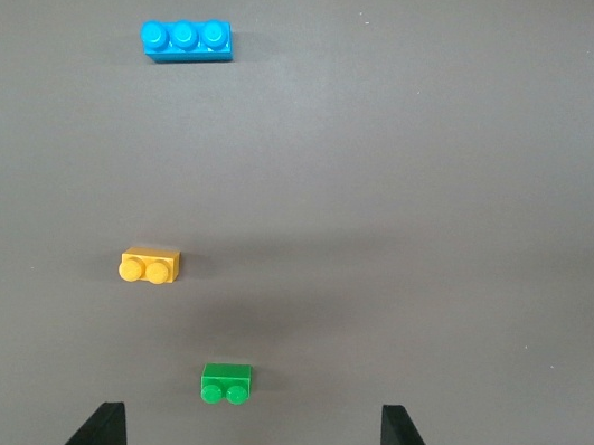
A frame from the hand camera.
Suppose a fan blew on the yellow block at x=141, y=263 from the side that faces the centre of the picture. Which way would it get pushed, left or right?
left
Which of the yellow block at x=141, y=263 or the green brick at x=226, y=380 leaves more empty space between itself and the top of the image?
the green brick
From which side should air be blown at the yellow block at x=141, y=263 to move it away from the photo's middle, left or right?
right
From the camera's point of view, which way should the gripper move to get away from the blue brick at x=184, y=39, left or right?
right
